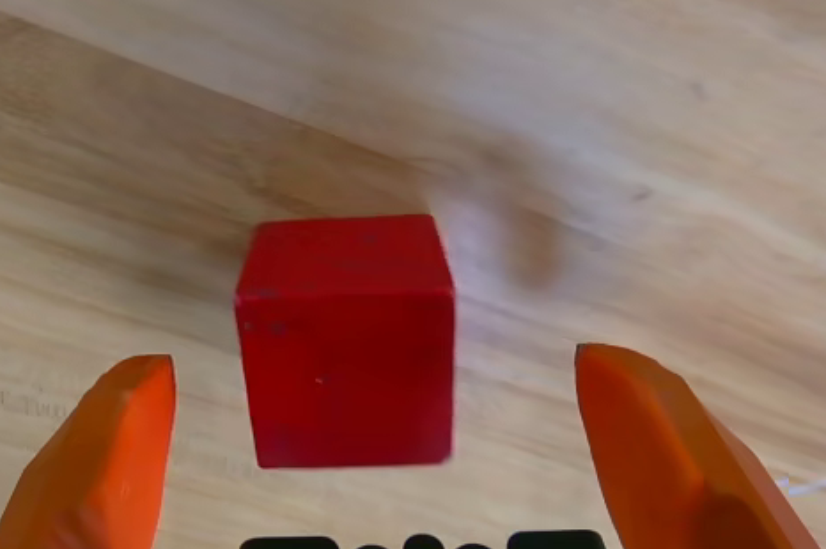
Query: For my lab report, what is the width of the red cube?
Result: about 3.8 centimetres
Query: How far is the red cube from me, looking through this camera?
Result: about 12.3 centimetres
